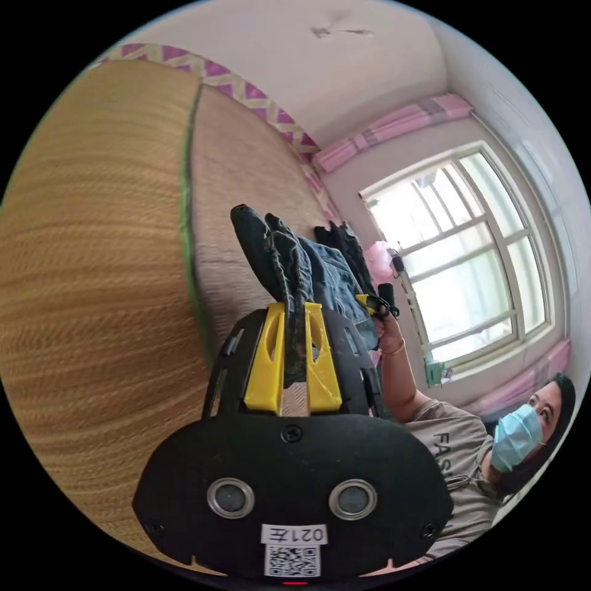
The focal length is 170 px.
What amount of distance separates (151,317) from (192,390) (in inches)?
4.49

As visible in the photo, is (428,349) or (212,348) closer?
(212,348)

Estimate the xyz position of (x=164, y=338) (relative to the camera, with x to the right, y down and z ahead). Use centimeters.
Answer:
(-18.1, 5.0, 19.0)

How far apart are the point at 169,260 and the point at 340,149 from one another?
2241 millimetres

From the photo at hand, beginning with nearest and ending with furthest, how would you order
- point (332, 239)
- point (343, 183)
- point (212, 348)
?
1. point (212, 348)
2. point (332, 239)
3. point (343, 183)

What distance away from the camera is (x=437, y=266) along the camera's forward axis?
60.96 inches

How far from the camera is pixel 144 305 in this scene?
17.7cm

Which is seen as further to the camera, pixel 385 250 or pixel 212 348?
pixel 385 250

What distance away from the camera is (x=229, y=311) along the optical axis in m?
0.296

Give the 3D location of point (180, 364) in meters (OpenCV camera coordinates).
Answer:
(-0.162, 0.087, 0.197)

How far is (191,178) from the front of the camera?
11.69 inches

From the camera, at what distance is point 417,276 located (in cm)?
167.7

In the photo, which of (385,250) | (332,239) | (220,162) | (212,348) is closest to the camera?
(212,348)

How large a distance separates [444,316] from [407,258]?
2.615 ft

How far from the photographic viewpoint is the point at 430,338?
1.658 meters

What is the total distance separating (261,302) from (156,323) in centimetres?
21.5

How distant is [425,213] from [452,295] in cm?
98.0

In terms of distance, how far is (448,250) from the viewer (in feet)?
4.747

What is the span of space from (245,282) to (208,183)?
28.2 centimetres

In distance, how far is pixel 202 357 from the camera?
227mm

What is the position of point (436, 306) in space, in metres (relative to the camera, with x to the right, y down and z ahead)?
(1.569, 0.063, 1.605)

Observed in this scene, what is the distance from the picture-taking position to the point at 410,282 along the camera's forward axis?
1.684 metres
